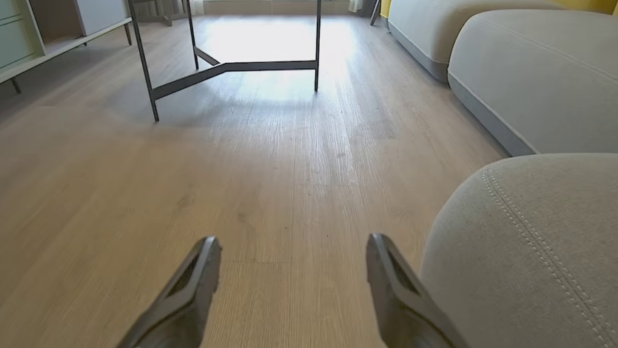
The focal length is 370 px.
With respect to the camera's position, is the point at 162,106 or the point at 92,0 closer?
the point at 162,106

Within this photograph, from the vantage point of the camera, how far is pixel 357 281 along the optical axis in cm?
70.9

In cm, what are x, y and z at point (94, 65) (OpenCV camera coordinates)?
(-118.9, -60.3, 196.6)

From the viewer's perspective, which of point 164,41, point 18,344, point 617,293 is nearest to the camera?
point 617,293

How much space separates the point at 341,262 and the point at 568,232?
48.3 cm

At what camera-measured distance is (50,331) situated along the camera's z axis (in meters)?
0.601

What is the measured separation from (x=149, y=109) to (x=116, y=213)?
2.221 feet

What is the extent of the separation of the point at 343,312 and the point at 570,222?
42.1 centimetres

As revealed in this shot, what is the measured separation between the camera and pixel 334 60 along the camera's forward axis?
1.981 m

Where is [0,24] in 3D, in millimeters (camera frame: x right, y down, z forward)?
(-1149, -559, 1281)

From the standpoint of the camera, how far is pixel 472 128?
1285 mm

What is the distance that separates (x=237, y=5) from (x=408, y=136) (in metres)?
2.570

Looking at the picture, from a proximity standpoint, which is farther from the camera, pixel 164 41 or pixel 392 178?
pixel 164 41

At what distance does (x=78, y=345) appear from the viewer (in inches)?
22.84

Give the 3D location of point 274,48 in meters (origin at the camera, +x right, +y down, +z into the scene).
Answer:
(-0.205, -0.757, 2.215)

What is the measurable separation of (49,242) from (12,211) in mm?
204

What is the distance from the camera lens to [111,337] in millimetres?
595

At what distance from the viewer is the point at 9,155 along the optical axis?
3.684 ft

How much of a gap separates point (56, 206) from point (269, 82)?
1048mm

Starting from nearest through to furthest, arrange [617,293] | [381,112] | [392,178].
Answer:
[617,293] → [392,178] → [381,112]

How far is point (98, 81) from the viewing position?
1.745m

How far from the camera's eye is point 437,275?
1.467 feet
